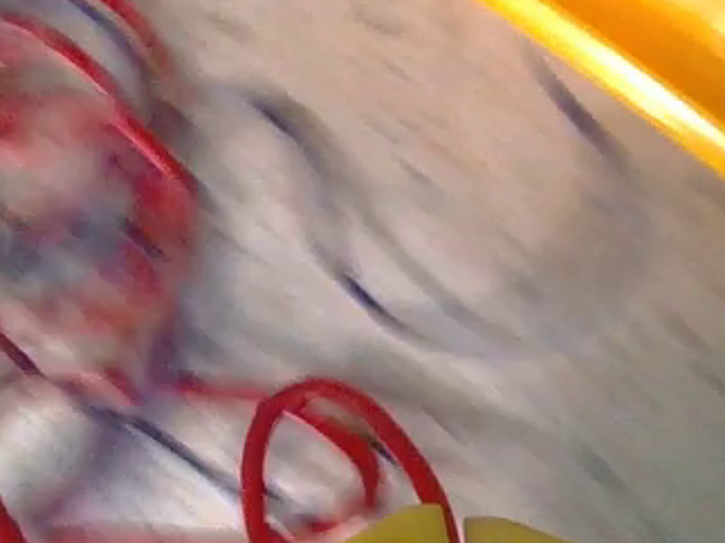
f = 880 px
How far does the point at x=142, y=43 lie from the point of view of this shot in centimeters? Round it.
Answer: about 13cm
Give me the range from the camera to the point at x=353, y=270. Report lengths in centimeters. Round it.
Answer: about 12cm
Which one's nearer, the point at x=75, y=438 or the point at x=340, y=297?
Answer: the point at x=340, y=297
